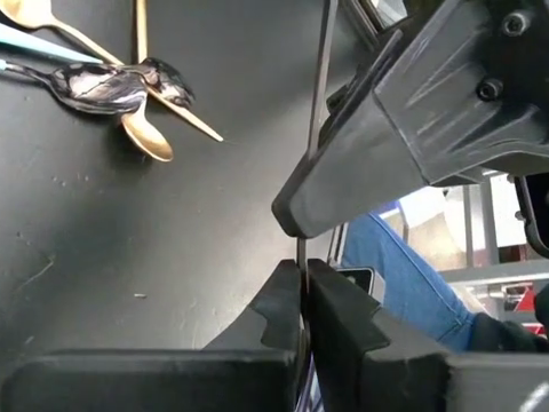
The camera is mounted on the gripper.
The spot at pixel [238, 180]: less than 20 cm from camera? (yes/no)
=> no
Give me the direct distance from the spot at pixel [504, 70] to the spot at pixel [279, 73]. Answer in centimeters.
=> about 32.4 cm
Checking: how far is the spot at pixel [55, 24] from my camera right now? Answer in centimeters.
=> about 22.5 cm
